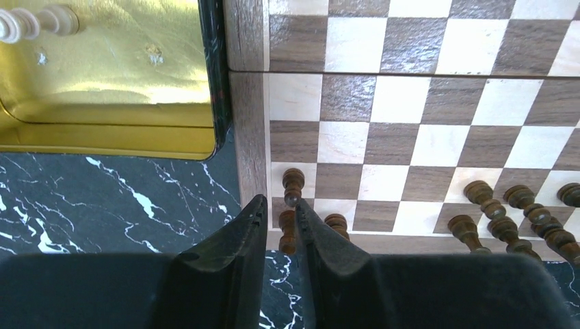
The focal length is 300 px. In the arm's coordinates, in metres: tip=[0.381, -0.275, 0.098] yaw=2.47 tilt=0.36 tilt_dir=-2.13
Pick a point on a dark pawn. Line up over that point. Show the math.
Dark pawn: at (293, 178)
Where the gripper would land: (284, 154)
Gap right in the picture: about 0.006 m
Gap up in the picture: about -0.016 m
Picture right, in the arm's axes = (cos(yaw), sin(yaw)) = (cos(2.47), sin(2.47)) = (-0.783, 0.622)
Picture up, in the arm's axes = (-sin(yaw), cos(yaw)) = (-0.622, -0.783)
Move = gap right * picture right + gap up * picture up = 0.006 * (-0.783, 0.622) + (-0.016) * (-0.622, -0.783) = (0.005, 0.016) m
Target = tip + move = (0.381, -0.275) + (0.005, 0.016) = (0.386, -0.259) m
Distance to move = sqrt(0.005^2 + 0.016^2) = 0.017 m
Lined up already (within 0.02 m)? 0.017 < 0.02, so yes
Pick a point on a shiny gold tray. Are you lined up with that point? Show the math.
Shiny gold tray: at (105, 87)
Where the gripper would land: (284, 154)
Gap right in the picture: about -0.122 m
Gap up in the picture: about 0.037 m
Picture right, in the arm's axes = (cos(yaw), sin(yaw)) = (cos(2.47), sin(2.47)) = (-0.783, 0.622)
Picture up, in the arm's axes = (-sin(yaw), cos(yaw)) = (-0.622, -0.783)
Move = gap right * picture right + gap up * picture up = -0.122 * (-0.783, 0.622) + 0.037 * (-0.622, -0.783) = (0.073, -0.105) m
Target = tip + move = (0.381, -0.275) + (0.073, -0.105) = (0.454, -0.380) m
Distance to move = sqrt(0.073^2 + (-0.105)^2) = 0.128 m
Lined up (within 0.02 m)? 0.128 >= 0.02, so no
